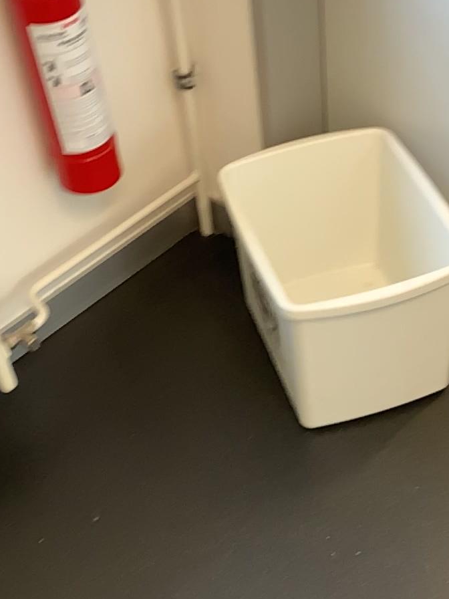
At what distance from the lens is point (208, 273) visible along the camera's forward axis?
2.14 metres

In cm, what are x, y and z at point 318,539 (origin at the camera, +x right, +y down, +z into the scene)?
(15, 37, 166)

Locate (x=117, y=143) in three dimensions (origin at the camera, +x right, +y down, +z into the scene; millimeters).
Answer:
(-197, -290, 1993)

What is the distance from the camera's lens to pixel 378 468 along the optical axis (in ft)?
5.71

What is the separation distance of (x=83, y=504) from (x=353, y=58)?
89cm

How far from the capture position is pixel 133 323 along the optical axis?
2043 millimetres

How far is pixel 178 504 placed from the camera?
1.73 m

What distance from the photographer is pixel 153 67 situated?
1.96 meters

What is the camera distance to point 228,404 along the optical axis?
187 centimetres

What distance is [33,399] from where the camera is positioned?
1.92m

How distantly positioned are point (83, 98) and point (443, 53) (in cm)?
58

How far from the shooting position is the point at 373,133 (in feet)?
6.24

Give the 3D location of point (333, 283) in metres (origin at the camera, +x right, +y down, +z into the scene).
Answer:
(0.20, -0.03, 1.95)

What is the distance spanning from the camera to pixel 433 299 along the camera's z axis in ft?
5.54
